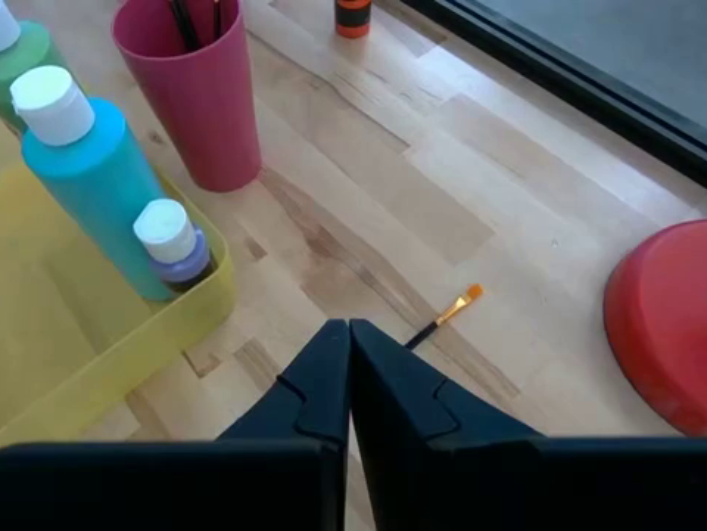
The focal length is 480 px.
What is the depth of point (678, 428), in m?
0.263
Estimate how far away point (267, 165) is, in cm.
38.0
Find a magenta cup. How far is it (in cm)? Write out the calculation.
Position in the image: (198, 81)
Opposite edges: (147, 99), (251, 86)
Size in the image = √((251 - 147)² + (99 - 86)²) = 105 px
Actual size ≈ 6.3 cm
Distance = focal length × actual size / size in the image = 480 × 6.3 / 105 = 28.8 cm
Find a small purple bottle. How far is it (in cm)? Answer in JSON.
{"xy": [174, 242], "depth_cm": 23.2}
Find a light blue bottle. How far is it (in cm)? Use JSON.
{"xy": [83, 154], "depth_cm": 21.0}
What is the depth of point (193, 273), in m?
0.259
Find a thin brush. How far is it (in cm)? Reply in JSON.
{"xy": [476, 289], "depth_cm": 31.6}
